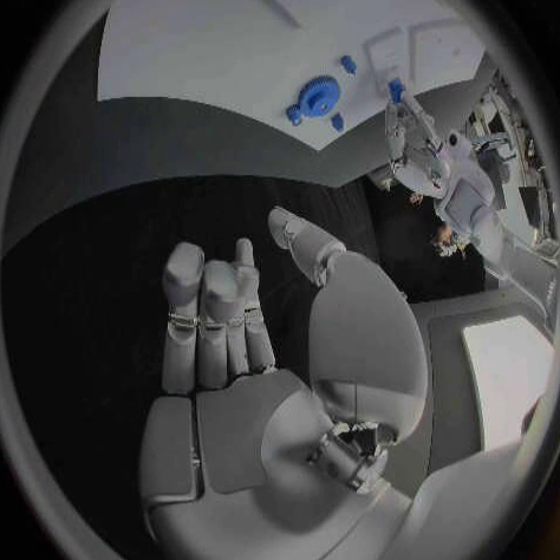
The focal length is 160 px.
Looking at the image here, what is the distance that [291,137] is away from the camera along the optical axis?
0.254 m

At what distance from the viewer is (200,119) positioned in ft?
0.470

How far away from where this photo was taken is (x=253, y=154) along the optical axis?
26.6 centimetres

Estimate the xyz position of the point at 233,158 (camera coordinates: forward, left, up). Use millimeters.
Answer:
(255, 85, 179)

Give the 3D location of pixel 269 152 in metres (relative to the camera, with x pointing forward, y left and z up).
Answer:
(0.283, 0.019, 0.206)

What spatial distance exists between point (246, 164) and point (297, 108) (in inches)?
5.99

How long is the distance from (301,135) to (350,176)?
48.2 cm

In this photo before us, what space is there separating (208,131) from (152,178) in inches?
4.38

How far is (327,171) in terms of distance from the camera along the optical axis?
497 mm

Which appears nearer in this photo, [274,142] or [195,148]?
[195,148]

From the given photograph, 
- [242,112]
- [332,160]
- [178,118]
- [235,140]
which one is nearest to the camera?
[178,118]

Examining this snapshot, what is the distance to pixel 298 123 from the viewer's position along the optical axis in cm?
18.6

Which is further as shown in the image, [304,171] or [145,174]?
[304,171]

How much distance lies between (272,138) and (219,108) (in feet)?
0.401

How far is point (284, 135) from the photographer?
0.791 feet

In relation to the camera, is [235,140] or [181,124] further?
[235,140]

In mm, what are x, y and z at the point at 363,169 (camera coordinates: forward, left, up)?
(566, -357, 377)

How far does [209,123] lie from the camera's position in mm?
156

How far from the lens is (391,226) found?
2244 millimetres

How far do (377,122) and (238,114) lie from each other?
0.309 metres

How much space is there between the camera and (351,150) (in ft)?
1.232

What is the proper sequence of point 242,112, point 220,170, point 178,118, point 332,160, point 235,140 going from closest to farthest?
point 178,118
point 242,112
point 235,140
point 220,170
point 332,160

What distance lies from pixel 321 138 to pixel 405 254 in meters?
2.784
